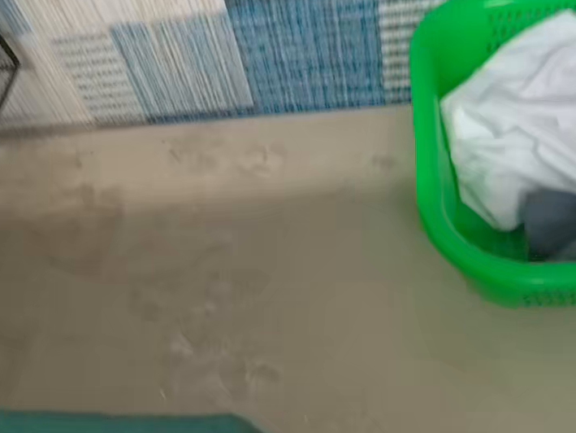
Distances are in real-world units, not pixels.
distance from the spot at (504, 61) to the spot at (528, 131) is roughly 7.5 centimetres
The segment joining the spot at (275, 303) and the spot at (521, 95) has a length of 24.1 centimetres.
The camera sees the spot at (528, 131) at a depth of 40.3 centimetres.
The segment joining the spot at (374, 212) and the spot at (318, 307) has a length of 9.7 centimetres.
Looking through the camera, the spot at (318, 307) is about 44.2 centimetres away.
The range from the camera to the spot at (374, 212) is 48.3 centimetres.
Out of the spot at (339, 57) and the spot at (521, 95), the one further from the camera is the spot at (339, 57).
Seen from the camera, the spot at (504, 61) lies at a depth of 44.8 centimetres.
